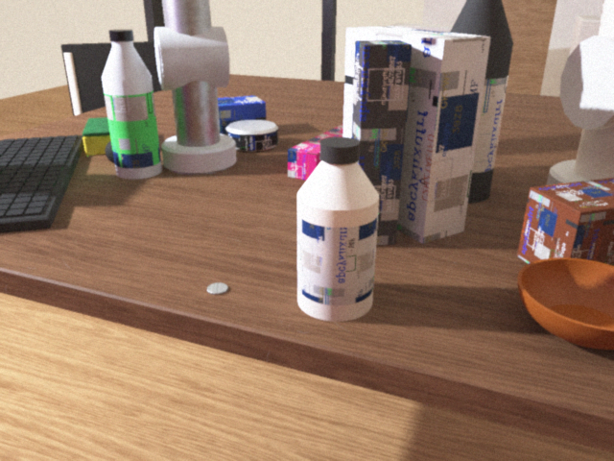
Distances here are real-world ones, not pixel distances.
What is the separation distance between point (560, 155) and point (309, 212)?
614 millimetres

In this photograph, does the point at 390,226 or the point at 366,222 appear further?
the point at 390,226

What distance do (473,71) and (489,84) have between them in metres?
0.109

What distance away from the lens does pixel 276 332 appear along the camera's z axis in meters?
0.421

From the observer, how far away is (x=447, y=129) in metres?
0.521

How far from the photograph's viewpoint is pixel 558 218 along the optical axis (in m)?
0.478

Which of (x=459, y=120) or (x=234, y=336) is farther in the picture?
(x=459, y=120)

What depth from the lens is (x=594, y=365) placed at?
15.22 inches

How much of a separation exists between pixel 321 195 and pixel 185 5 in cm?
43.3

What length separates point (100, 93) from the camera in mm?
2110

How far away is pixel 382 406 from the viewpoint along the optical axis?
149.2 centimetres

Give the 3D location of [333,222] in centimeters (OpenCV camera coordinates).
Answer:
(2.0, -0.6, 39.9)

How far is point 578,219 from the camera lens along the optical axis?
455 millimetres

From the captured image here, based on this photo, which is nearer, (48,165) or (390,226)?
(390,226)

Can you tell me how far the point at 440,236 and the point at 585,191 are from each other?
14.4 centimetres

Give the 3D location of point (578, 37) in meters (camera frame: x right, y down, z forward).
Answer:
(0.776, -0.551, 1.545)

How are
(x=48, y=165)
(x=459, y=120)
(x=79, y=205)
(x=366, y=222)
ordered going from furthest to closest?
(x=48, y=165) > (x=79, y=205) > (x=459, y=120) > (x=366, y=222)

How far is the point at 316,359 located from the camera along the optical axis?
41.2cm

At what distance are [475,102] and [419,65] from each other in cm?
6.8

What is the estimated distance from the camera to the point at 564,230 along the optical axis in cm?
47.3

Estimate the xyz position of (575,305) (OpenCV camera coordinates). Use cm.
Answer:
(22.4, 6.3, 45.0)

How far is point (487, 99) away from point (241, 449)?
3.547 ft

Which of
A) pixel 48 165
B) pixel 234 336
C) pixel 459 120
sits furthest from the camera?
pixel 48 165
